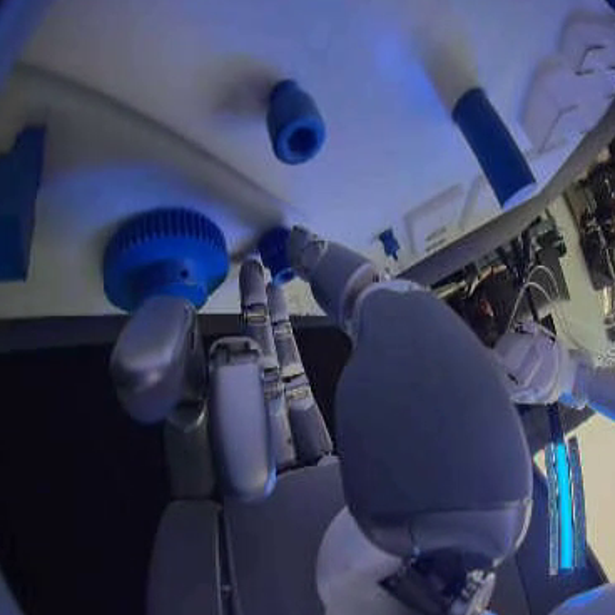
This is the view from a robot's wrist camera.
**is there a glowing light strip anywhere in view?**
yes, there's a bright blue-cyan strip glowing at the lower right.

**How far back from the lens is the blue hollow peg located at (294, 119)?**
0.04 m

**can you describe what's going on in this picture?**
a grey robot hand with jointed fingers is reaching up to a pale surface that has several blue parts on it, including a round ridged one and some cylinders. another robotic hand is partly visible on the right, near some cluttered equipment and wires. the whole scene has a bluish tint.

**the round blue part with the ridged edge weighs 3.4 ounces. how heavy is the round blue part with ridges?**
it weighs 3.4 ounces.

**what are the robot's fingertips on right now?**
the fingertips are closed around a small blue piece on the pale surface.

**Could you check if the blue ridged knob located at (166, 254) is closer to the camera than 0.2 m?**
Yes

